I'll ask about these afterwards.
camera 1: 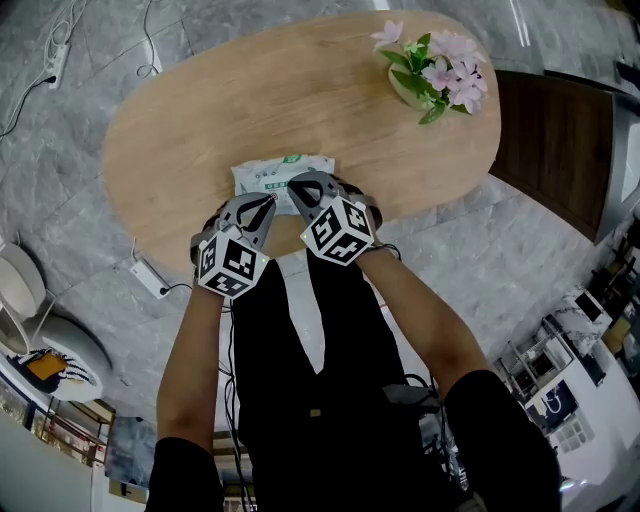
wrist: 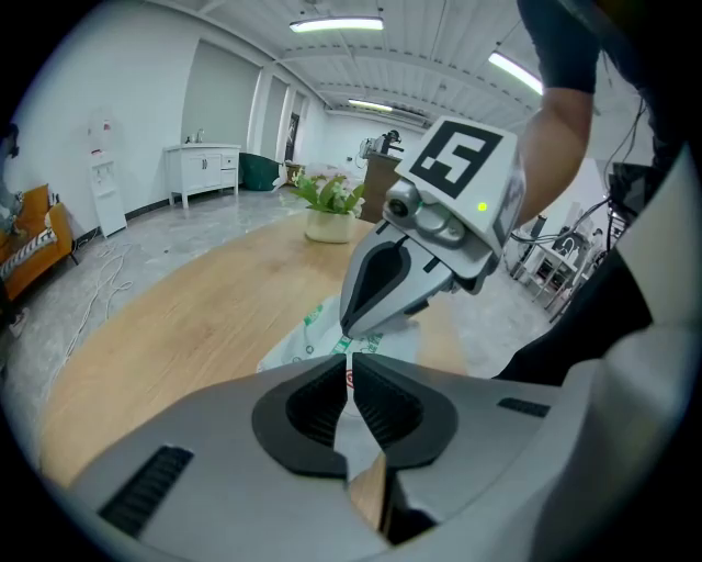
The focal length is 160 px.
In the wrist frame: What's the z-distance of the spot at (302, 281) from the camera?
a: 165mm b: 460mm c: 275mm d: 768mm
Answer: c: 275mm
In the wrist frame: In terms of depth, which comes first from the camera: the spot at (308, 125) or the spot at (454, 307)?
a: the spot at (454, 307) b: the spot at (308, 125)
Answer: a: the spot at (454, 307)
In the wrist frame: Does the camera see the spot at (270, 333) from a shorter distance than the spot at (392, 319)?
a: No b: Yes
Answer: a: No
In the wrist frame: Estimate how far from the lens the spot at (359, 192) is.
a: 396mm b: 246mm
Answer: a: 396mm
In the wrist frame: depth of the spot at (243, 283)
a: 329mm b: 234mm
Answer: b: 234mm
